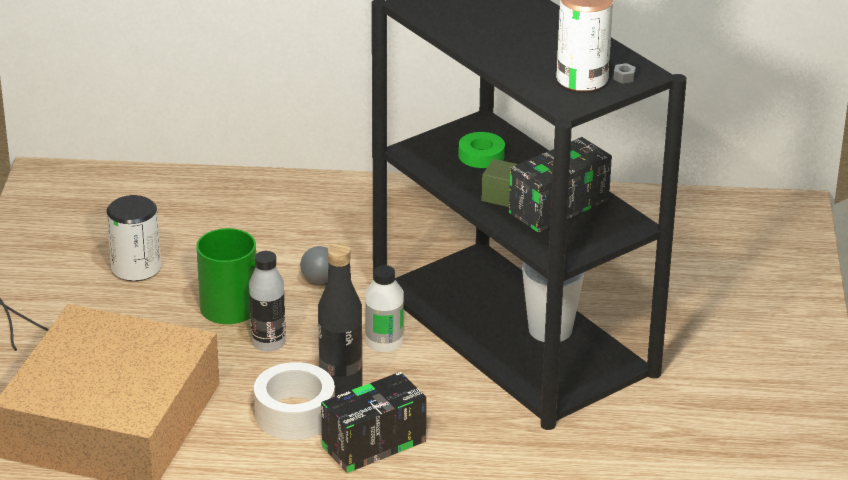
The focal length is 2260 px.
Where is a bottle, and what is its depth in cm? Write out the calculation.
Position in the image: (267, 304)
Edges: (250, 301), (284, 300)
Apparent span = √((284 − 250)² + (301 − 300)²) = 34 px
Physical span ≈ 4.8 cm
Depth = focal length × physical span ÷ apparent span = 2260 × 4.8 ÷ 34 = 319.1 cm
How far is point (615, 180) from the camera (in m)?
3.584
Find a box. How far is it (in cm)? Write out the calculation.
Position in the image: (373, 421)
Edges: (322, 442), (426, 400)
Apparent span = √((426 − 322)² + (442 − 400)²) = 112 px
Physical span ≈ 15.0 cm
Depth = focal length × physical span ÷ apparent span = 2260 × 15.0 ÷ 112 = 302.7 cm
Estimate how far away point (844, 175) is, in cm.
518.6
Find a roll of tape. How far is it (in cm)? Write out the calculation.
Position in the image: (291, 386)
Edges: (254, 401), (324, 401)
Apparent span = 324 − 254 = 70 px
Physical span ≈ 9.4 cm
Depth = focal length × physical span ÷ apparent span = 2260 × 9.4 ÷ 70 = 303.5 cm
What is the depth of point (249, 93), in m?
3.537
